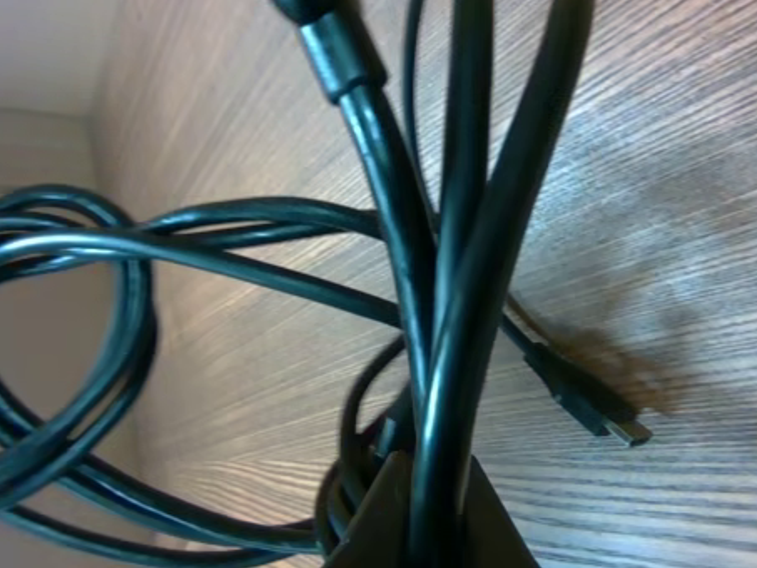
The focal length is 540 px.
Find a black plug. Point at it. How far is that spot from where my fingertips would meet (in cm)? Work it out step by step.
Where the fingertips would meet: pixel (434, 478), depth ≈ 9.5 cm
Black plug: pixel (592, 403), depth ≈ 19.0 cm
Ahead = object depth - fingertip depth = 19.0 - 9.5 = 9.5 cm
Right of the fingertips ≈ 5.5 cm
Down from the fingertips ≈ 0.9 cm
Straight-line distance = √(ahead² + right² + down²) = √(9.5² + 5.5² + 0.9²) = 11.0 cm
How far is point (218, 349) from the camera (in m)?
0.47
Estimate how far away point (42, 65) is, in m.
0.65
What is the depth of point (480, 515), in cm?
6.8
